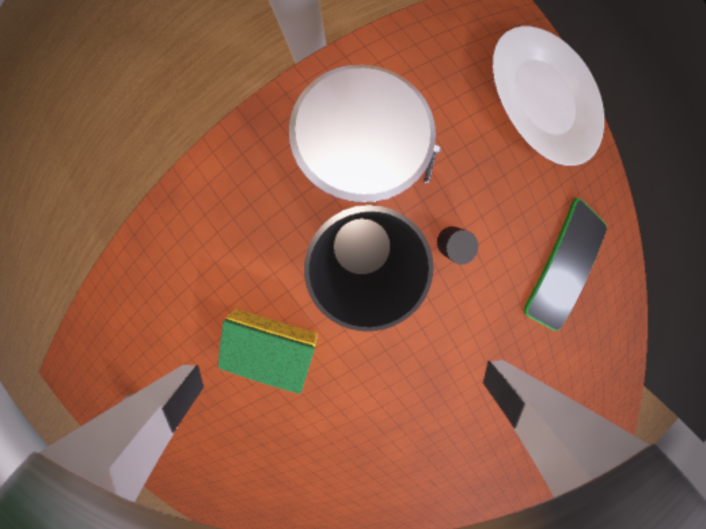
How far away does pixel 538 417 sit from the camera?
0.062m

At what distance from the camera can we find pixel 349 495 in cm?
34.6

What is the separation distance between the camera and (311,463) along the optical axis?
1.059 ft

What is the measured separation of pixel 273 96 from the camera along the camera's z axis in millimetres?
220

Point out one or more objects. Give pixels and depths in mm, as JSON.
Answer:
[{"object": "can", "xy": [361, 133], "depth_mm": 130}, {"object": "bolt", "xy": [429, 170], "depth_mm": 232}, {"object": "sponge", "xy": [266, 350], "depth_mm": 242}, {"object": "phone", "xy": [566, 266], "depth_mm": 255}, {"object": "plate", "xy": [549, 95], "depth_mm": 216}, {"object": "cap", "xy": [458, 244], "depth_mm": 227}]

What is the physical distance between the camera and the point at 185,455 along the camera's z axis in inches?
12.76

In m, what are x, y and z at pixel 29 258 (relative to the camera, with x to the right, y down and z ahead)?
(-2.136, -0.098, 1.030)

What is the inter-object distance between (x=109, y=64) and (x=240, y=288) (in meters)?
1.620

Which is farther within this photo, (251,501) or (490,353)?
(251,501)

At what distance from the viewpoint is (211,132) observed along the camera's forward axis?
225 mm

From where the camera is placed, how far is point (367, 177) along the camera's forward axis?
13.5cm

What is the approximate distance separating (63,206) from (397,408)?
6.019 ft

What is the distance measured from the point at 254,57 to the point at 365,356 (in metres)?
1.172

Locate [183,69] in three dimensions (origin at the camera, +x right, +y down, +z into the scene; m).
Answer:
(-0.695, -0.847, 0.882)

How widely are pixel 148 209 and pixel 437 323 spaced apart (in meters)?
0.316

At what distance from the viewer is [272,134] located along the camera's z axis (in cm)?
22.9

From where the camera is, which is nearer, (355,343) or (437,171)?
(437,171)

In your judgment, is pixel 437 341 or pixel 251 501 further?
pixel 251 501
